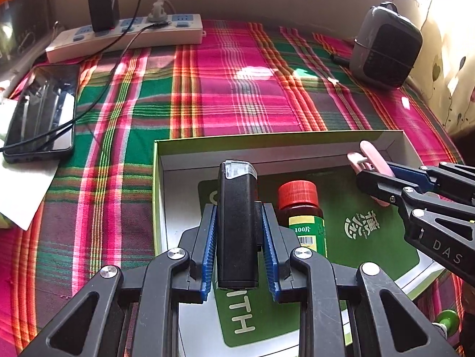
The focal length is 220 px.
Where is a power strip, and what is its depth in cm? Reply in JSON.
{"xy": [80, 42], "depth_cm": 23.8}
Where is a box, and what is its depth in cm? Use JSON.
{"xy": [306, 155], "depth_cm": 18.1}
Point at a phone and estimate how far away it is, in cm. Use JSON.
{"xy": [46, 104], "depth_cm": 16.4}
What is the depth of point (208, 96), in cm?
22.3
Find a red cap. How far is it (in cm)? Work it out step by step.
Pixel: (300, 191)
Edges: (278, 195), (317, 192)
Size in the image = √((317 - 278)² + (195 - 192)²) = 39 px
Physical size ≈ 2.6 cm
Distance from the camera = focal length × physical size / size in the image = 220 × 2.6 / 39 = 14.7 cm
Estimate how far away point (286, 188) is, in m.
0.14
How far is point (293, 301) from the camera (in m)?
0.07
